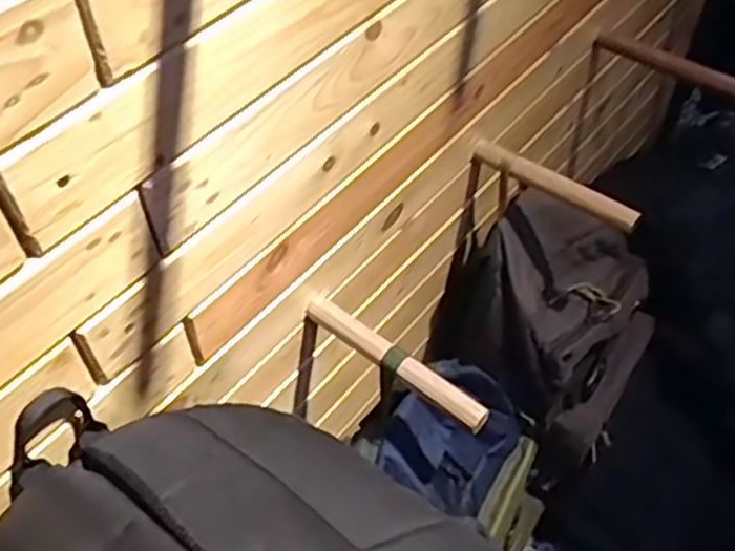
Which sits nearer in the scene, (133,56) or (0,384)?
(133,56)

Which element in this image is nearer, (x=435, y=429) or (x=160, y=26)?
(x=160, y=26)

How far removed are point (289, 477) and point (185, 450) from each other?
7.2 centimetres

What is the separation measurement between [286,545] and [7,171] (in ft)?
0.846

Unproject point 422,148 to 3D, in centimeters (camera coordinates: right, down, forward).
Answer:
(6.0, -13.9, 82.4)

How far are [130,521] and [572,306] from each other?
68.9 centimetres

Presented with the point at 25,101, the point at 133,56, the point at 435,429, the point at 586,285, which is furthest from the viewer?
the point at 586,285

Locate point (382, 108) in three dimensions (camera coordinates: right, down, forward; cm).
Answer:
(1.4, -15.1, 68.5)

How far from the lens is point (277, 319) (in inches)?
29.53

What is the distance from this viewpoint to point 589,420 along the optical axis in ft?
3.395

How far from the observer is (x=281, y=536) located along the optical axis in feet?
1.431

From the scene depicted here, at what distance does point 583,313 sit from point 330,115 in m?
0.505

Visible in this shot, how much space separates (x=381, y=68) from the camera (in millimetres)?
650

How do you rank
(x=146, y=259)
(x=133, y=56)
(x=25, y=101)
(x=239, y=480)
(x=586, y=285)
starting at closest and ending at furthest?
(x=25, y=101) < (x=133, y=56) < (x=239, y=480) < (x=146, y=259) < (x=586, y=285)

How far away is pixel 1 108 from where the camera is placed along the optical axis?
37.8 cm

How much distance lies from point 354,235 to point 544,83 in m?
0.414

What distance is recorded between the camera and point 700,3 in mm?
1352

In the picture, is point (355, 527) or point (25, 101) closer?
point (25, 101)

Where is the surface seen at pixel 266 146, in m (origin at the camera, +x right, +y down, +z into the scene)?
(-0.077, -0.098, 0.574)

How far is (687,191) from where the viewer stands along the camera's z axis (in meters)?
1.279

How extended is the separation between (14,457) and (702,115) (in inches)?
63.36

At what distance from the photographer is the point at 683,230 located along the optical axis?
1.250 meters

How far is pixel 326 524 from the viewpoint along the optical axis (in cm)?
45.8
